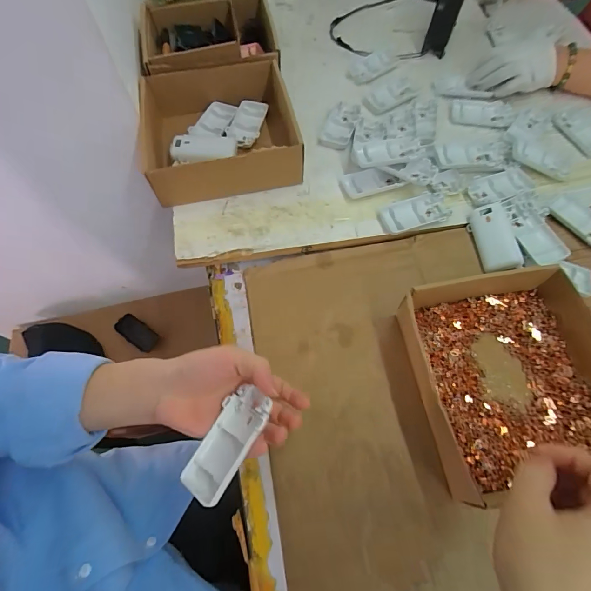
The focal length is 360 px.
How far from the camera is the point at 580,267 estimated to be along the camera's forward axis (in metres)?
0.450

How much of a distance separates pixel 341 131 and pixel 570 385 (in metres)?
0.445

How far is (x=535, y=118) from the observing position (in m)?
0.569

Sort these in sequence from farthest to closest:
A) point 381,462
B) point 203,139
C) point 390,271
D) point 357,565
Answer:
point 203,139 > point 390,271 > point 381,462 > point 357,565

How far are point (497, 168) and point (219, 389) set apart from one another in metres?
0.492

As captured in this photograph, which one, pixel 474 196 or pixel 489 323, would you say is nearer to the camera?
pixel 489 323

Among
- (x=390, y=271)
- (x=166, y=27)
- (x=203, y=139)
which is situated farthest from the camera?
(x=166, y=27)

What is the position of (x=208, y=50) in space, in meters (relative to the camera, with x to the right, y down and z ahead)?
(-0.128, -0.359, 0.522)

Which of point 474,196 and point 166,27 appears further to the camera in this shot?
point 166,27

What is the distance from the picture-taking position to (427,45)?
0.631 metres

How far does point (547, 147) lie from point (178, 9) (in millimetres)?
633

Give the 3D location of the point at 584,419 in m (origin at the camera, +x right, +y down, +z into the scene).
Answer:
(0.292, 0.125, 0.359)

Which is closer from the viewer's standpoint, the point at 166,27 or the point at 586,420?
the point at 586,420

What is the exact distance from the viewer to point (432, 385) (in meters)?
0.343

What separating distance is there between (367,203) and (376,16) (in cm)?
45.4

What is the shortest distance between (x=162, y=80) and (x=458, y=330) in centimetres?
53.7

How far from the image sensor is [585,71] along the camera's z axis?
1.868 ft

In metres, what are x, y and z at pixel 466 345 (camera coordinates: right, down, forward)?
(0.198, 0.059, 0.413)

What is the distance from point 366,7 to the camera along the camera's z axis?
0.695 m

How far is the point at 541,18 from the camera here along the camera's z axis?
667 millimetres

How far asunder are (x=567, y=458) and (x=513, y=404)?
0.470ft

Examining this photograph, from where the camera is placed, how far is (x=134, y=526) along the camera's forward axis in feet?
1.311

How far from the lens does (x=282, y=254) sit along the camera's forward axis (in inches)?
19.00
